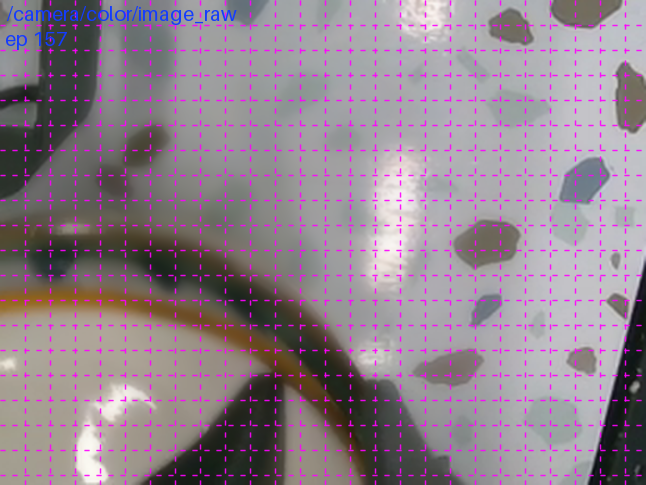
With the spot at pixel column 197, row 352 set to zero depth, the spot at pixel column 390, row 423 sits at -7.6cm.
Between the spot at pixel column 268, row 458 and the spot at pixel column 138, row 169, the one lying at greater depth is the spot at pixel column 138, row 169.
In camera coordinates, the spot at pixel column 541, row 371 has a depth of 25.5cm.
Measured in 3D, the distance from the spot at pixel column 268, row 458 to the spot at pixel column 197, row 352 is 8.2cm.
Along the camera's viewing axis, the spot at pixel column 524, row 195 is 23.4cm out.
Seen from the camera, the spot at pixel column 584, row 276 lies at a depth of 24.5cm.
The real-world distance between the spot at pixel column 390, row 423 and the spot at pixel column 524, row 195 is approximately 13.4cm.
